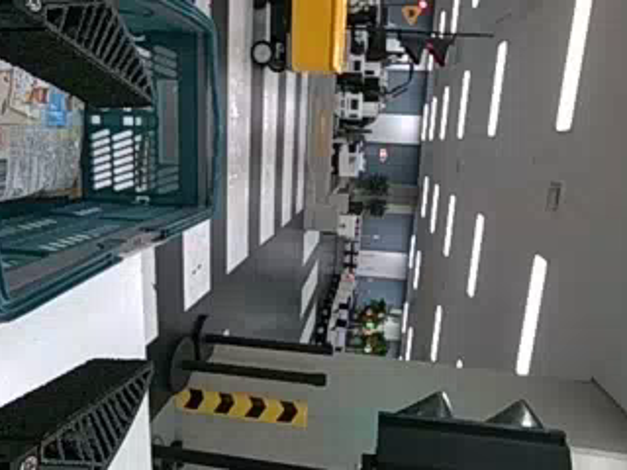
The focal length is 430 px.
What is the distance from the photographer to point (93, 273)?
0.27 meters

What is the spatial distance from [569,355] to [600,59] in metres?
2.29

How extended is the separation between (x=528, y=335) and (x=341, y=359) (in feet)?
6.87

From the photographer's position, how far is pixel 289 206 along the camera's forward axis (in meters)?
5.43

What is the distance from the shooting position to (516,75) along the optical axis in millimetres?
5133

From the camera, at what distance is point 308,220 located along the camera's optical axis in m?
6.76

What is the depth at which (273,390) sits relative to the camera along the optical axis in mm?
2617

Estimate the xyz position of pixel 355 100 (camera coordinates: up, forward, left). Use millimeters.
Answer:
(2788, 8788, -873)

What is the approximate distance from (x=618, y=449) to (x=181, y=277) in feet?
8.37

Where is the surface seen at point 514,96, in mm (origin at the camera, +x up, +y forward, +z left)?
(1703, 5176, -2469)

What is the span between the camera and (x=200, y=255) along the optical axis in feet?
9.04

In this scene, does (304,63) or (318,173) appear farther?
(318,173)

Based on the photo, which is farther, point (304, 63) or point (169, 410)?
point (304, 63)

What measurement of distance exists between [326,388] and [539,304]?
2391 millimetres

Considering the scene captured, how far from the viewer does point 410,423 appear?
1.67 metres

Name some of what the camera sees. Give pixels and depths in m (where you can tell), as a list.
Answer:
- yellow cart [316, 34]: 3.306 m
- crate bag [36, 163]: 0.361 m
- orange triangular sign [410, 12]

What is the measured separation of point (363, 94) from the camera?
9.18m

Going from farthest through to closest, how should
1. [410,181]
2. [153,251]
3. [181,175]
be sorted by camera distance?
[410,181] → [153,251] → [181,175]
